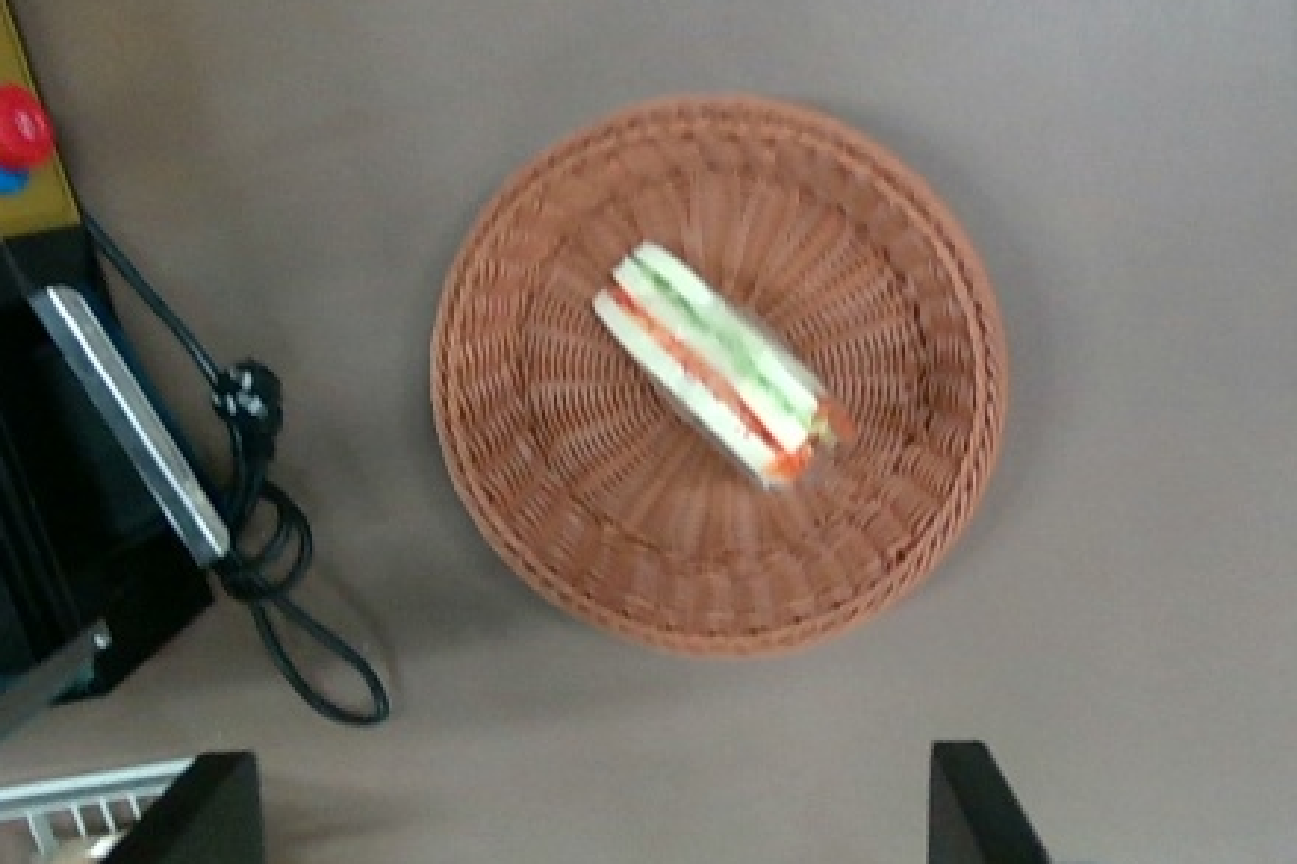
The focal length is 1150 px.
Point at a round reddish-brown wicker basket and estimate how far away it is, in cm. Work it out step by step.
Pixel: (591, 482)
Endpoints: (434, 375), (1006, 375)
Apparent size = 1006 - 434 = 572 px
True size ≈ 29.2 cm
Distance from the camera = focal length · true size / apparent size = 1150 · 29.2 / 572 = 58.7 cm
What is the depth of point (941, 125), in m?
0.601
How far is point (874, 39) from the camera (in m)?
0.592
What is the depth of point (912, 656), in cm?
67.1
